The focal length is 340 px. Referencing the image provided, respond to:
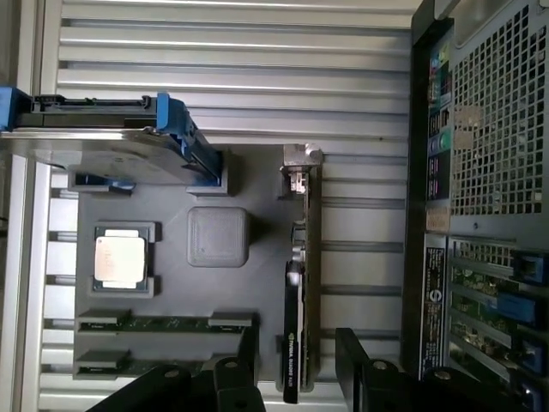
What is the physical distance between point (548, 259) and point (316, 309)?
0.594ft

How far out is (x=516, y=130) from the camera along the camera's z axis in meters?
0.187

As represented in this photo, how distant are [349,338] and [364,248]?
0.603 ft

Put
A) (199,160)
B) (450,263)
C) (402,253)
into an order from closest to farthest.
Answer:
(199,160) < (450,263) < (402,253)

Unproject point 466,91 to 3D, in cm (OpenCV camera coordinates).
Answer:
(13.4, -8.3, 23.3)

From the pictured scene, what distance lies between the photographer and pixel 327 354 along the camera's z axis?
0.299m

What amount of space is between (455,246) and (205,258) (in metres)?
0.213

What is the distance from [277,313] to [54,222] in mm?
218

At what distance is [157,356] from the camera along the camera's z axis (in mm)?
292

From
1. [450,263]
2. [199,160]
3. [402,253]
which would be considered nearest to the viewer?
[199,160]

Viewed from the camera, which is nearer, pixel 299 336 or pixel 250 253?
pixel 299 336

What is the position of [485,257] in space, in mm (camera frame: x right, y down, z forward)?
(137, 31, 217)

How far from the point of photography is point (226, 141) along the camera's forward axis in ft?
1.011

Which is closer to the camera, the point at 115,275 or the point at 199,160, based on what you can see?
the point at 199,160

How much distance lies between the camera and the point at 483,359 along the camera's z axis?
0.741 ft

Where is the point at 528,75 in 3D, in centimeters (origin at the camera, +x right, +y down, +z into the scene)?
(13.4, -7.0, 17.5)

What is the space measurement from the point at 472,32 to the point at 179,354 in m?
0.335

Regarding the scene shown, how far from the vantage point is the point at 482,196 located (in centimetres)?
21.0

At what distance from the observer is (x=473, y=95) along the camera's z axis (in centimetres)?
22.4

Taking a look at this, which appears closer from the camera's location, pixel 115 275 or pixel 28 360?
pixel 115 275

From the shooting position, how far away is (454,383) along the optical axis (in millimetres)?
90

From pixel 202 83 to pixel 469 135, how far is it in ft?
0.740

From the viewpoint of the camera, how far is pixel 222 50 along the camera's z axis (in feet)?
1.021
